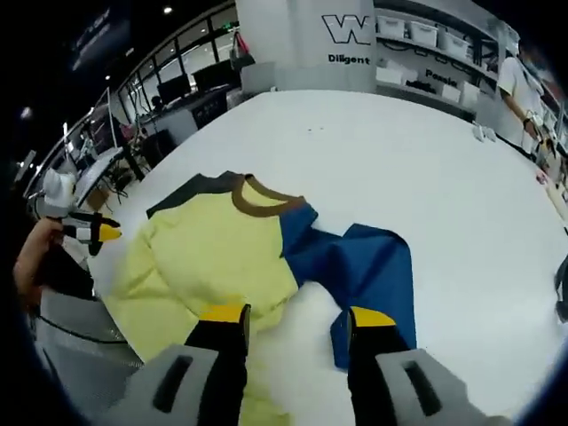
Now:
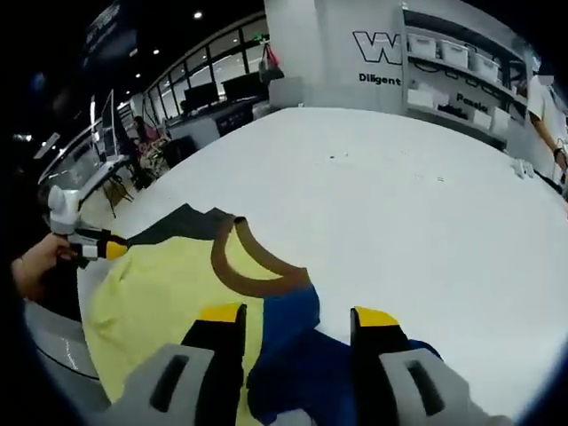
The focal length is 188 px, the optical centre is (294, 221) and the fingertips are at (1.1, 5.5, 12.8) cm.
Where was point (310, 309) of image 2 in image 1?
[309, 216]
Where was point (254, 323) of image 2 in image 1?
[274, 232]
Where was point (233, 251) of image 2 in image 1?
[249, 194]
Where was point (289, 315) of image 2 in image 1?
[296, 222]
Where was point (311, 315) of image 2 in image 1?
[311, 219]
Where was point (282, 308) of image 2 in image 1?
[291, 219]
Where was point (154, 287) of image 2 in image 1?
[187, 232]
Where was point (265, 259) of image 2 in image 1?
[274, 195]
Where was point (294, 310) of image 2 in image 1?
[299, 219]
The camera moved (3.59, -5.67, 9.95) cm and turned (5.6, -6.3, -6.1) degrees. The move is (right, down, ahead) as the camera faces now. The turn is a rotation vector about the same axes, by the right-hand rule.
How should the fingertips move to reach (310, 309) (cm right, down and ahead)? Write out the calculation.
In image 1: (309, 216)
Lens distortion: too large to triangulate
Depth ≈ 15.3 cm
Right of the camera ≈ 1.4 cm
Down from the camera ≈ 7.7 cm
From the fingertips = (right, down, depth) − fingertips = (1.4, 7.7, 15.3) − (1.1, 5.5, 12.8) = (0.3, 2.2, 2.5) cm
Between the fingers? no
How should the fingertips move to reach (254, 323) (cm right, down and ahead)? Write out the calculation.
In image 1: (274, 232)
Lens distortion: too large to triangulate
Depth ≈ 15.0 cm
Right of the camera ≈ -3.6 cm
Down from the camera ≈ 9.2 cm
From the fingertips = (right, down, depth) − fingertips = (-3.6, 9.2, 15.0) − (1.1, 5.5, 12.8) = (-4.7, 3.7, 2.2) cm
Between the fingers? no
